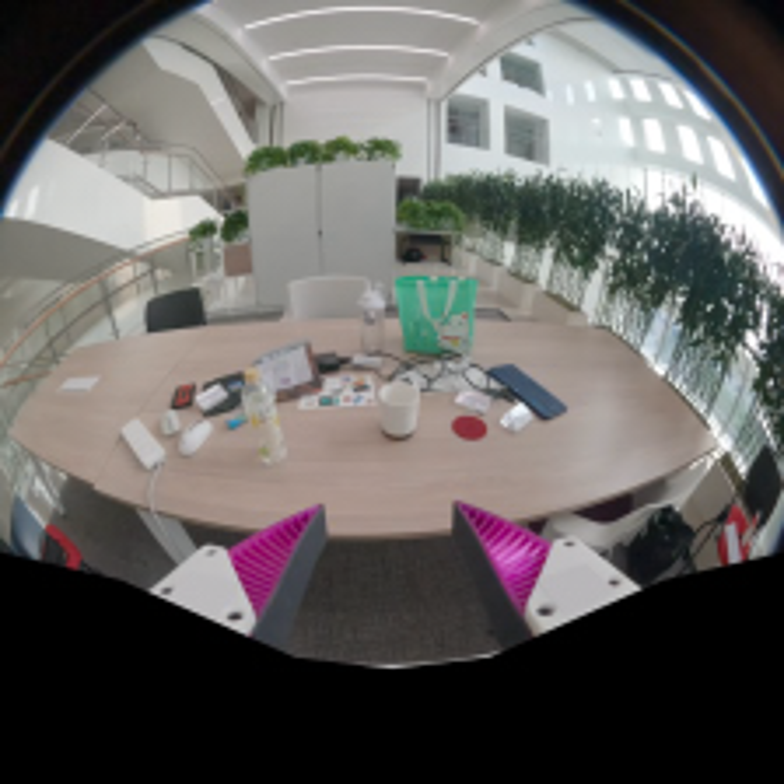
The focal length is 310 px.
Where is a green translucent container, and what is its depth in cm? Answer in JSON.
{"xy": [435, 316], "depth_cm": 97.9}
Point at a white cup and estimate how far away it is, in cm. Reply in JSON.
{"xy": [397, 421], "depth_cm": 68.2}
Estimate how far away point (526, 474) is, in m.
0.620
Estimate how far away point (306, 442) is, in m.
0.695
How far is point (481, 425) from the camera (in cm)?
75.7
